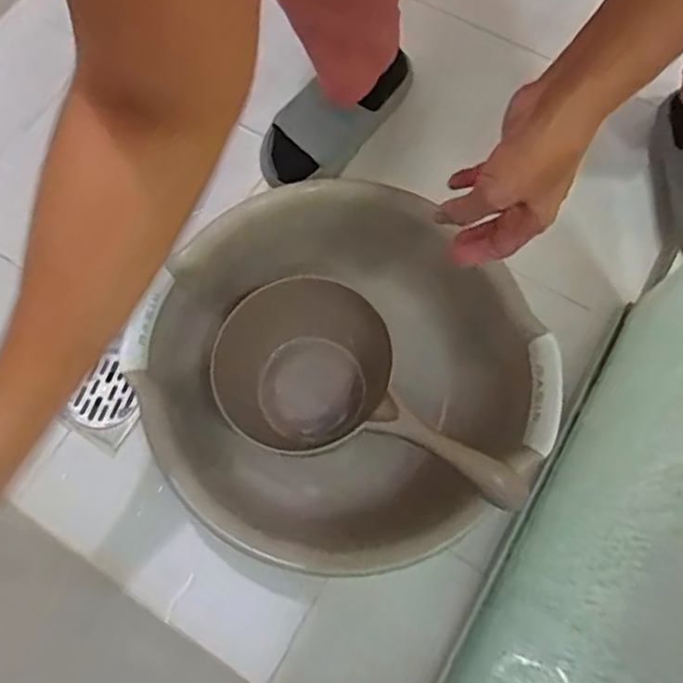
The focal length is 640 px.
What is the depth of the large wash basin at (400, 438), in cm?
63.3
